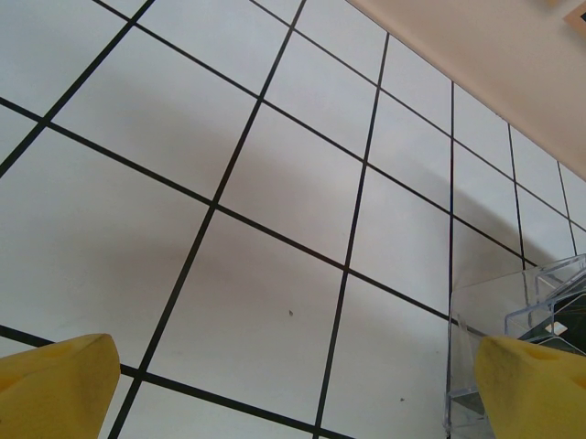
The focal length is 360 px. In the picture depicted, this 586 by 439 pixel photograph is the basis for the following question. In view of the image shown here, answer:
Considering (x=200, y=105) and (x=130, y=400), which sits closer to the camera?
(x=130, y=400)

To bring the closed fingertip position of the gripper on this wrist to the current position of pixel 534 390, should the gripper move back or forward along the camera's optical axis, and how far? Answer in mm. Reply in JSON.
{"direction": "back", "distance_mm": 21}

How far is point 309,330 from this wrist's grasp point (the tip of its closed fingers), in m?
0.13

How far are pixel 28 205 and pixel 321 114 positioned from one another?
21.3 cm

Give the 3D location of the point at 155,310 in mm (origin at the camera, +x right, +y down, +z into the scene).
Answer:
(-69, 45, 182)

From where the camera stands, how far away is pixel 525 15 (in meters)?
0.40

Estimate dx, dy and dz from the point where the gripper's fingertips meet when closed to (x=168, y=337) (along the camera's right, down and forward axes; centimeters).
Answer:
(-6.3, 2.4, 8.7)

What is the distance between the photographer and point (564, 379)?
6.8 cm

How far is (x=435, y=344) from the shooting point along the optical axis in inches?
10.31

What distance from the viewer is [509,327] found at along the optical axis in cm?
23.3

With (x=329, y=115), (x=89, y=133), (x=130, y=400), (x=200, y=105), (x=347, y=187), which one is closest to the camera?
(x=130, y=400)

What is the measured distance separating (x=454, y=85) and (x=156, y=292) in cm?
41.3

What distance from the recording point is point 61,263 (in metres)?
0.17

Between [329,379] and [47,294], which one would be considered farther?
[329,379]

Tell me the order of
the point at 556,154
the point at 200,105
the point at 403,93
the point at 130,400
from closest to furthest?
the point at 130,400 → the point at 200,105 → the point at 403,93 → the point at 556,154

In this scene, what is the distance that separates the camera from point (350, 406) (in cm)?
21.2

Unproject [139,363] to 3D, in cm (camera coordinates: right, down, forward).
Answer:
(-7.2, 6.7, 17.0)

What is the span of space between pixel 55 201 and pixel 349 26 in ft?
1.07

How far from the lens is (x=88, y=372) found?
0.270 ft

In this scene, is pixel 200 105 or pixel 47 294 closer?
pixel 47 294

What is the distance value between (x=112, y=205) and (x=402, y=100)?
0.964 ft

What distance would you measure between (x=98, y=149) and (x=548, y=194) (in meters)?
0.49

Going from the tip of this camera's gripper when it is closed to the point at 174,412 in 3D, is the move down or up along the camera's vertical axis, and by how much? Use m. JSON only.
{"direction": "down", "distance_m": 0.056}

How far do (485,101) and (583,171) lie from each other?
0.653ft

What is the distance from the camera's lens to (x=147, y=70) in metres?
0.24

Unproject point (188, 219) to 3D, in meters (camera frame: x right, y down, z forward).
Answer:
(-0.060, -0.002, 0.209)

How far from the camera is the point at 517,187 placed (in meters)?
0.41
